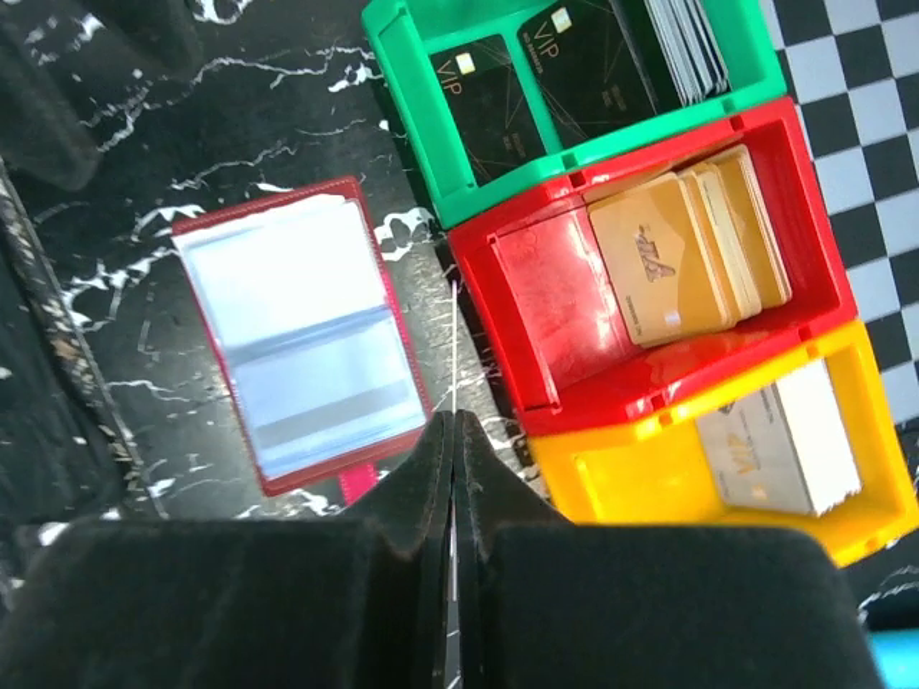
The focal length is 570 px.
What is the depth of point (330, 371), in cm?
31.0
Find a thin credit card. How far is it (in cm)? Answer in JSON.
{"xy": [576, 46], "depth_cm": 31.7}
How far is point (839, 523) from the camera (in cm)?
30.9
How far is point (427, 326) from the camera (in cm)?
33.0
